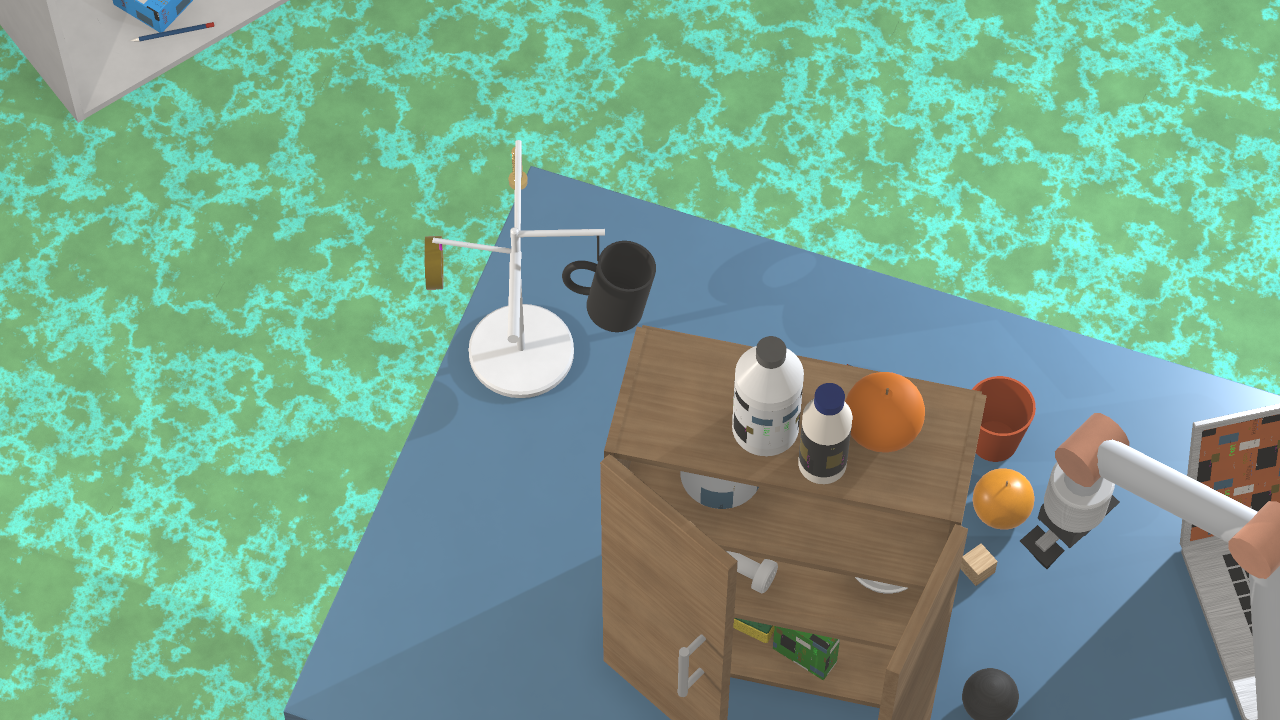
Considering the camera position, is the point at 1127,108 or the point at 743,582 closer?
the point at 743,582

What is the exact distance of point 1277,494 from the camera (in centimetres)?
379.2

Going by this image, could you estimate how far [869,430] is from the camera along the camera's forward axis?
329.2cm

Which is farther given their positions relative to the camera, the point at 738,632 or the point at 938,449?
the point at 738,632

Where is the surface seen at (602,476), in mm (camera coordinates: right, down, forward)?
(-39, 120, 3361)

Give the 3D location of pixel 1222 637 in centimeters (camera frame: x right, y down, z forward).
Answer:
(67.3, 32.0, 376.6)

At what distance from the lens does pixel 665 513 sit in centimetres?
330.8

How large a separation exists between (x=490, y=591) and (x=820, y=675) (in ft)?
1.31

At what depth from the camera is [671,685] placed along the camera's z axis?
364.2 centimetres

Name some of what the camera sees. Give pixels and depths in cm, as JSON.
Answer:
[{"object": "block", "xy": [978, 564], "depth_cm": 379.2}]

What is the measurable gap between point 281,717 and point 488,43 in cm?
115.4

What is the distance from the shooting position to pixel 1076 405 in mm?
3932

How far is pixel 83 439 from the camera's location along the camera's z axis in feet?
15.30

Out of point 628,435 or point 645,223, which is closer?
point 628,435

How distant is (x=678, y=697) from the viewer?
143.76 inches

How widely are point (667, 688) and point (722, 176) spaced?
54.85 inches

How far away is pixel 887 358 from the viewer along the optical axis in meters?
3.96

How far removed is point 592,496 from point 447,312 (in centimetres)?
95.8
